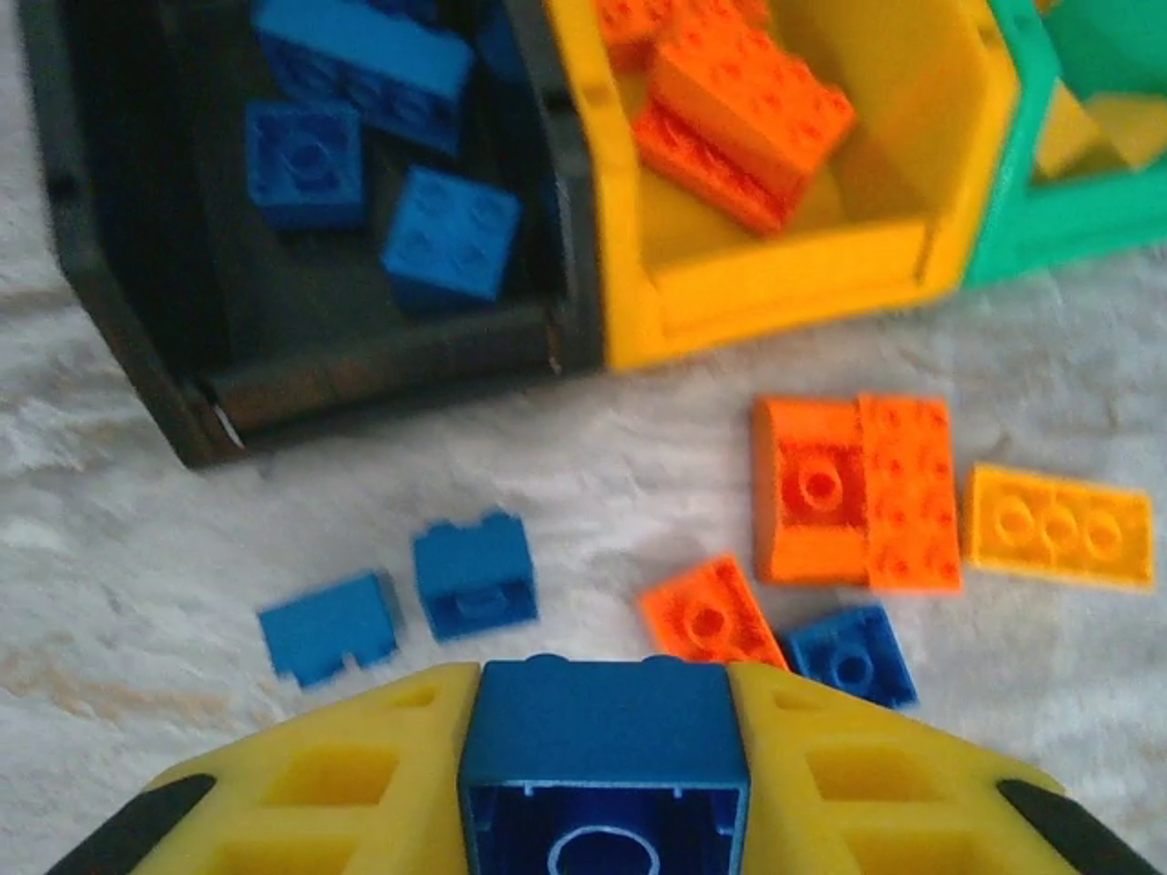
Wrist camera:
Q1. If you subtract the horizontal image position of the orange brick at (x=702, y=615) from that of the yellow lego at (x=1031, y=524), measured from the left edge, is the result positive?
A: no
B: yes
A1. B

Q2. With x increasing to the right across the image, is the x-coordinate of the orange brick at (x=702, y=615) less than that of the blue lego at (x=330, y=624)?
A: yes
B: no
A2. B

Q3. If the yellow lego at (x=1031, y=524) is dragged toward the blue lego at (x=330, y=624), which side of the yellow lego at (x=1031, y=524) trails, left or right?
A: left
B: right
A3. B

